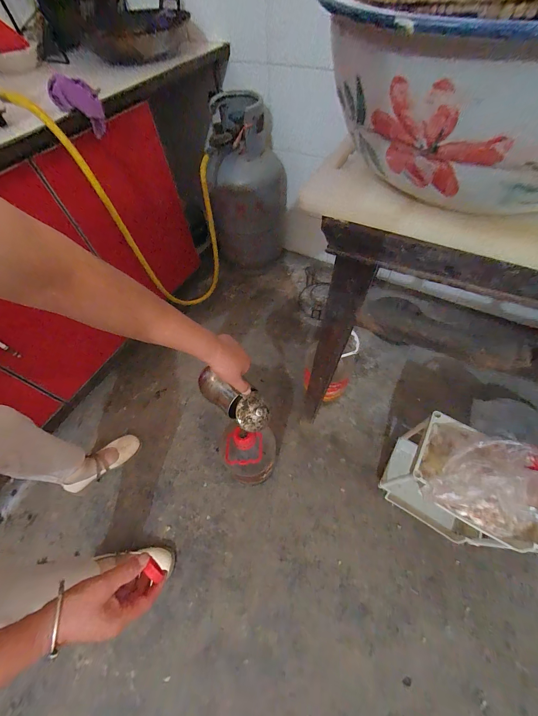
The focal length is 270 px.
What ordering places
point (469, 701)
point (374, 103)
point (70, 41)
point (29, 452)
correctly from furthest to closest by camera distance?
1. point (70, 41)
2. point (469, 701)
3. point (29, 452)
4. point (374, 103)

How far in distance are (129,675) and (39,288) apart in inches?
36.99

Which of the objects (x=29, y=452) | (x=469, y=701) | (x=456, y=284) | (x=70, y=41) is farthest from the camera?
(x=70, y=41)

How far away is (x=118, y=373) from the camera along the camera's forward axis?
1157 mm

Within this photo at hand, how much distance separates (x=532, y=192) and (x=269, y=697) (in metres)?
1.059

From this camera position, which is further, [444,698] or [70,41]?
[70,41]

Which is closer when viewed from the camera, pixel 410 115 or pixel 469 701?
pixel 410 115

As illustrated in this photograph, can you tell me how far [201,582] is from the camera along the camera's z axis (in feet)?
2.532

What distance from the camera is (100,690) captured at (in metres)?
0.651

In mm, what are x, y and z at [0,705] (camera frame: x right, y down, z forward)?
(-643, 833, 650)

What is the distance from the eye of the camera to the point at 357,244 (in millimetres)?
309

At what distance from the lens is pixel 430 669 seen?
0.671 meters

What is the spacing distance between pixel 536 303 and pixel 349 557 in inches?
32.73

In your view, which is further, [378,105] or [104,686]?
[104,686]

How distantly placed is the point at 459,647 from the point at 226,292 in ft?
4.776

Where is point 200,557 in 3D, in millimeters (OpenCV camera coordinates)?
(-203, 592, 807)

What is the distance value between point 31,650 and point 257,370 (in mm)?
928

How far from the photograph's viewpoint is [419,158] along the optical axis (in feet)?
0.695

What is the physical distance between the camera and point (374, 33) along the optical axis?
0.548ft

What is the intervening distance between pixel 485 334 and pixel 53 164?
3.161 feet

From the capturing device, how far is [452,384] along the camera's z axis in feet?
3.507

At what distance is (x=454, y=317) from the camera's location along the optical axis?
0.351 meters

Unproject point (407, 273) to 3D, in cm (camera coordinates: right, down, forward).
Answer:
(16.4, -10.1, 32.2)
